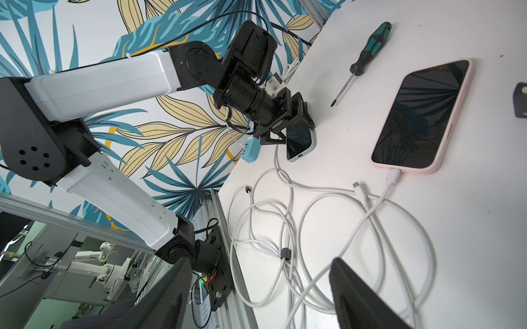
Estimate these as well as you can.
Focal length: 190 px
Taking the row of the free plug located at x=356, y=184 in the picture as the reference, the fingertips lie below it.
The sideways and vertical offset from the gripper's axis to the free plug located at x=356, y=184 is 13.8 centimetres right and 5.9 centimetres down.
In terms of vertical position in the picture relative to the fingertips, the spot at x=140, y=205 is further up.
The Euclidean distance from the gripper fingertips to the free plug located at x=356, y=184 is 22.2 centimetres.
